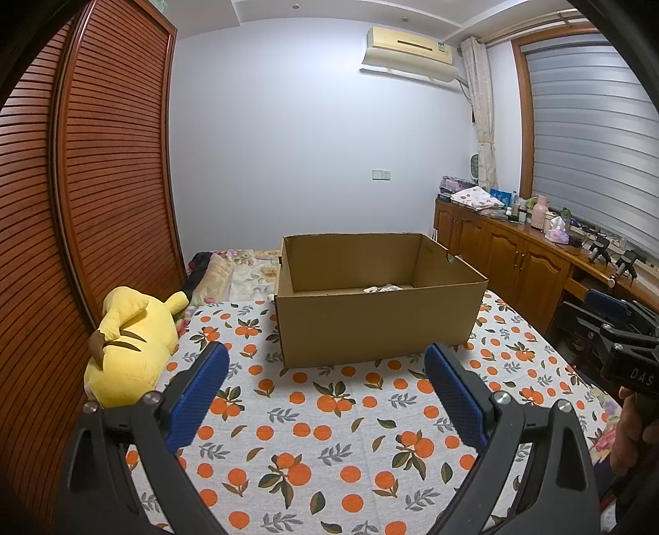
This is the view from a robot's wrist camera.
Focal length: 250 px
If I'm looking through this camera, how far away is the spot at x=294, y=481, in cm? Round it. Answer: The camera is 19 centimeters from the spot at x=294, y=481.
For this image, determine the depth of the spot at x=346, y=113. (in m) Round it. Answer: Its depth is about 1.84 meters.
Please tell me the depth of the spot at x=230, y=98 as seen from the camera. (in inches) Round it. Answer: 65 inches from the camera.
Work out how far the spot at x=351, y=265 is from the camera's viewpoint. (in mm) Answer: Around 540 millimeters.
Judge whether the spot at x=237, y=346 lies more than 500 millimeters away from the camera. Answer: no
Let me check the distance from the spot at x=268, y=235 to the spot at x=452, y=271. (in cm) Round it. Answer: Just about 198 centimeters.
